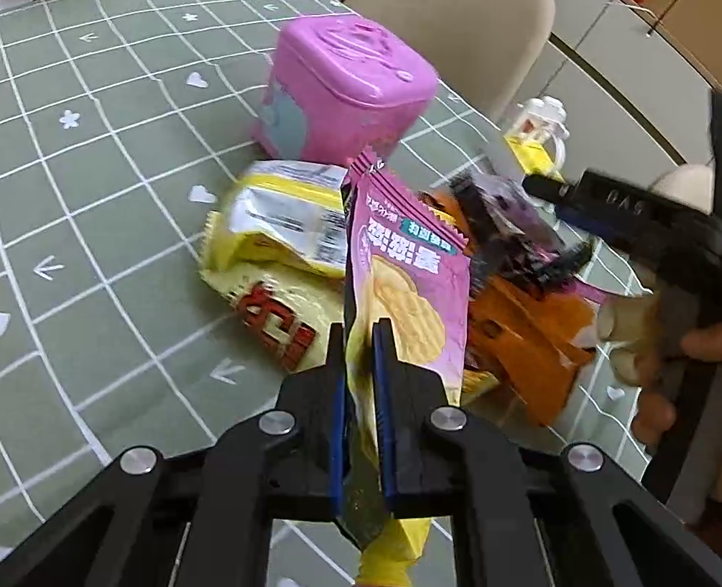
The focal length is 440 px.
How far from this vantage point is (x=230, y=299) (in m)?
0.197

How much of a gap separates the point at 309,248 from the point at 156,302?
8.0 centimetres

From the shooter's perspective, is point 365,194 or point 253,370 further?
point 253,370

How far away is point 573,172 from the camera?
3.225 feet

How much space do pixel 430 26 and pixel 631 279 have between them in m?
0.692

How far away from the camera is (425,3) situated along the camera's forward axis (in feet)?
2.534

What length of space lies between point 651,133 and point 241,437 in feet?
3.541

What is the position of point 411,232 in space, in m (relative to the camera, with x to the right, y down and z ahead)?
(0.016, -0.020, 0.143)

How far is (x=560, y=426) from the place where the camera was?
0.259 meters

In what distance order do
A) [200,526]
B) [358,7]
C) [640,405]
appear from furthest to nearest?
[358,7], [640,405], [200,526]

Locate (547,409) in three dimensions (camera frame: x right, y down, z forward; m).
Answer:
(0.104, 0.068, 0.227)

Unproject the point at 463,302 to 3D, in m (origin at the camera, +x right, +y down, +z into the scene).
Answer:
(0.034, 0.003, 0.144)

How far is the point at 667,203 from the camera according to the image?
16.5 cm

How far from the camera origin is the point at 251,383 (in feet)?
0.654

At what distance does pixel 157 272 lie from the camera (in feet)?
0.671

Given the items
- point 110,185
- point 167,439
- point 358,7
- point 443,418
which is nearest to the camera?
point 443,418

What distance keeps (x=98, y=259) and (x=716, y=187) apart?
0.306 meters

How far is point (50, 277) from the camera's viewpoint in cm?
17.6

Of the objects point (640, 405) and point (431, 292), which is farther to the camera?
point (640, 405)

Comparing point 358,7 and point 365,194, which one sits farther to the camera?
point 358,7

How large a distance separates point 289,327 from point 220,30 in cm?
29.0

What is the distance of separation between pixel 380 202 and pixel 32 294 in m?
0.168

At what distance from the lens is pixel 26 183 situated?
18.9 cm
